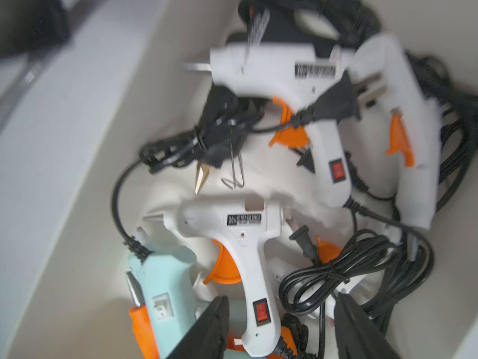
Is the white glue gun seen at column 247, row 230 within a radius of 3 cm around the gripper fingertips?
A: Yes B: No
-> B
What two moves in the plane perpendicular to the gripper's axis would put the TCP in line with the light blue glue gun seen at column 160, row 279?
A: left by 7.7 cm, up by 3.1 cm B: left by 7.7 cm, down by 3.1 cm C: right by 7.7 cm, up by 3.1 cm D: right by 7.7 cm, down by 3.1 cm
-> B
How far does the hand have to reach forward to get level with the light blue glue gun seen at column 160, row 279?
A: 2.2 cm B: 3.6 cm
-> B
